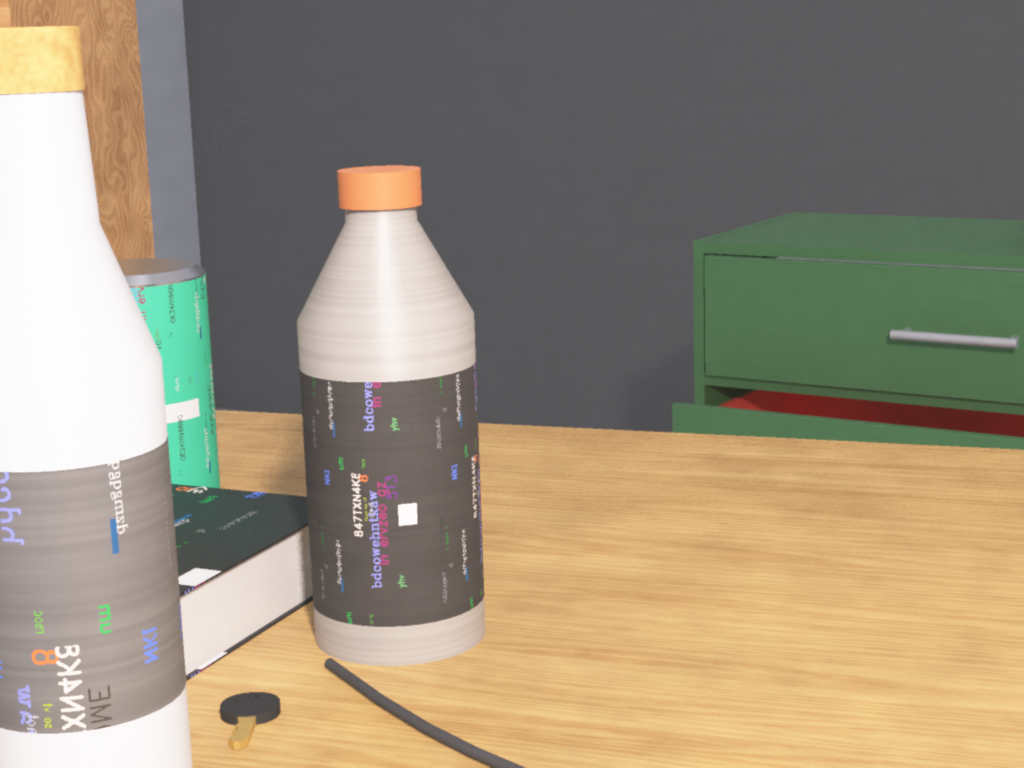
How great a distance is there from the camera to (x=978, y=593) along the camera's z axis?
26.59 inches

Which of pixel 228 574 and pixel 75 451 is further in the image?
pixel 228 574

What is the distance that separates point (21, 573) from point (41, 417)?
0.145 feet

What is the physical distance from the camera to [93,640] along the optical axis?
466 millimetres

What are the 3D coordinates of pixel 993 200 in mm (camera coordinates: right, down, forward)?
(1064, -405, 3752)

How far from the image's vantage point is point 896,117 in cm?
383.0

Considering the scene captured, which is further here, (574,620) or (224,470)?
(224,470)

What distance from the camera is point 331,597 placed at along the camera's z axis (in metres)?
0.623

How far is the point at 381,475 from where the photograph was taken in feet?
1.980

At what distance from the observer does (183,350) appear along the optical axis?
2.533 ft

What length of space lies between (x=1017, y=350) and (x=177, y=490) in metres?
1.360

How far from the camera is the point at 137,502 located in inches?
18.46

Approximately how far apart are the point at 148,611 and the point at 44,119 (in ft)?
0.454

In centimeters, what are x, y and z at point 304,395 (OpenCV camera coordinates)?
(-7.5, 0.4, 61.8)

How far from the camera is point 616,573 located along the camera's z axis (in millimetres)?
713

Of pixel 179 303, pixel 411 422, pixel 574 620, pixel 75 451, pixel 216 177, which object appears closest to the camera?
pixel 75 451

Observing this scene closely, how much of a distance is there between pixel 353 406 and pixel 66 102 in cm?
17.9
